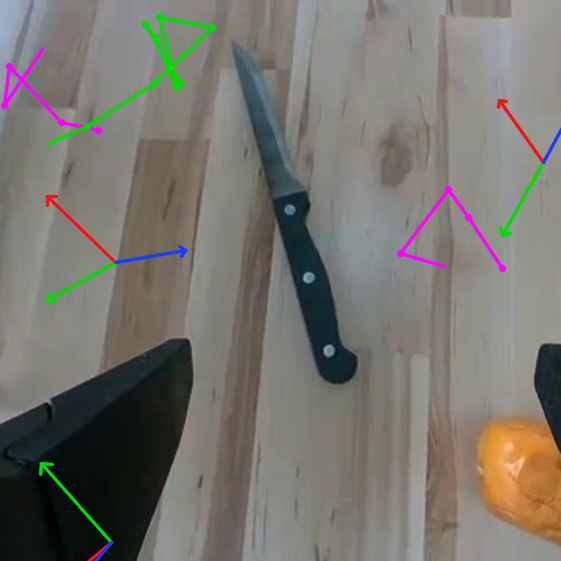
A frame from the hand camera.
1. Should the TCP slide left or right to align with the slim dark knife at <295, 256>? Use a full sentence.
To center on the slim dark knife at <295, 256>, the arm must translate left.
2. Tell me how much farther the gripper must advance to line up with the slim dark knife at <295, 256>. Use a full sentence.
Counting only the direction the gripper points, the slim dark knife at <295, 256> is ahead of the jaw tips by 161 mm.
